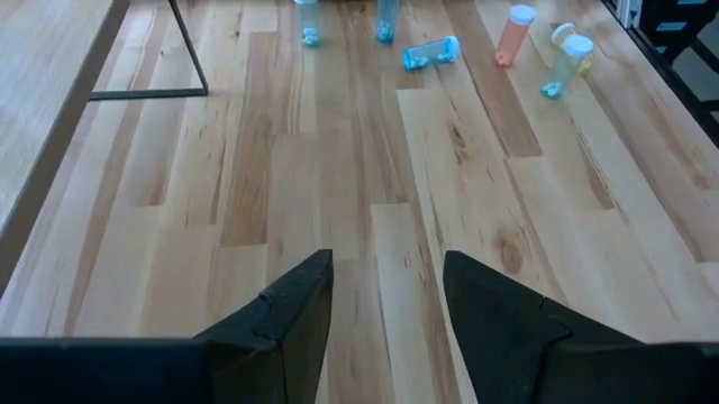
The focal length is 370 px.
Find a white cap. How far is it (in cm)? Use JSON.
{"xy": [578, 46], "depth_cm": 34.7}
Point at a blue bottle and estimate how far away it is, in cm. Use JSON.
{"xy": [388, 18], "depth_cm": 41.4}
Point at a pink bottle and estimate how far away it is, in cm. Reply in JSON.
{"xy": [520, 27], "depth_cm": 37.6}
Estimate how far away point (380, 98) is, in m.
0.386
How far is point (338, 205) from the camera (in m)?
0.315
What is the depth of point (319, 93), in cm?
38.7
